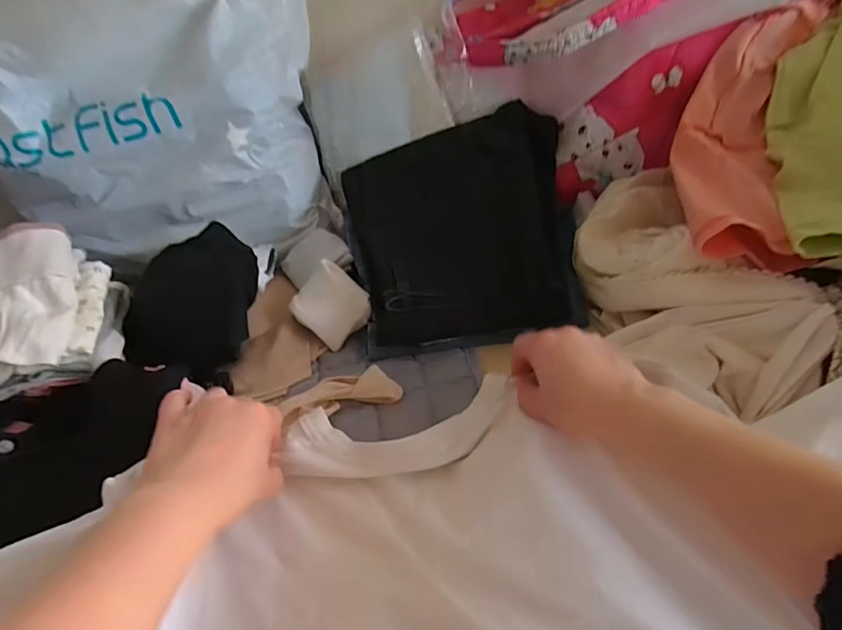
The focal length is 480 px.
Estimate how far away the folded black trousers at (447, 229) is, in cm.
52.4
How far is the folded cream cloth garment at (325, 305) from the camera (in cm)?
49.9
